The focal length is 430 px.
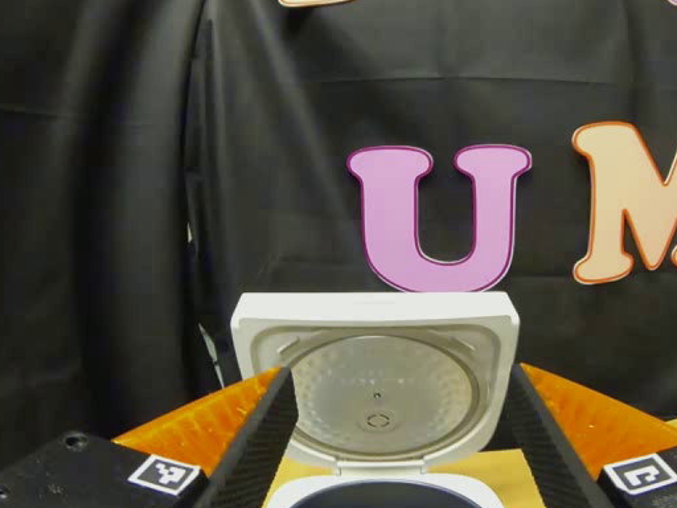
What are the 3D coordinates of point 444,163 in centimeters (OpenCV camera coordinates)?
(17.2, -16.5, 65.4)

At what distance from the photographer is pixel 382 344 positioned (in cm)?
34.2

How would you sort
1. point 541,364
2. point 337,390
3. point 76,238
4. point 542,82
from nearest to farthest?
1. point 337,390
2. point 76,238
3. point 542,82
4. point 541,364

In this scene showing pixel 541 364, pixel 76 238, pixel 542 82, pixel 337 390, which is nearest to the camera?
pixel 337 390

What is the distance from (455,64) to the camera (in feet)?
2.037

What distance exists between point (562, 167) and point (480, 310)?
0.424m

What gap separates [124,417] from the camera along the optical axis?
0.577m

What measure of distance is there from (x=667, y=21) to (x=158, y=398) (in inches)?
46.77

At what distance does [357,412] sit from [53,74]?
57.6 cm

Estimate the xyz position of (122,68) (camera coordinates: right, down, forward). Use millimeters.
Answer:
(-360, -310, 550)

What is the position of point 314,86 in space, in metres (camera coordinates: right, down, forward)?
(-0.051, -0.337, 0.704)

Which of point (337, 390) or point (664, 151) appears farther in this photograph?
point (664, 151)

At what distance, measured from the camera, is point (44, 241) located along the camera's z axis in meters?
0.449

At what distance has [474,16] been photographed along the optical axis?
598 millimetres

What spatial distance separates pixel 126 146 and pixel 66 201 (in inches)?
6.20

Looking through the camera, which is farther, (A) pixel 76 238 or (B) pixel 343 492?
(A) pixel 76 238

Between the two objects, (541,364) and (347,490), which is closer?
(347,490)

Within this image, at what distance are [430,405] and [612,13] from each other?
2.513 ft

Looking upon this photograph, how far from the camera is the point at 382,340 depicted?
1.116ft

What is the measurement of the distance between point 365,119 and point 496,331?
502mm

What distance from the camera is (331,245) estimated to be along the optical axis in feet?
2.403

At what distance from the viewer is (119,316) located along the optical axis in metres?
0.594

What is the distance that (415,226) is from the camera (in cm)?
68.4
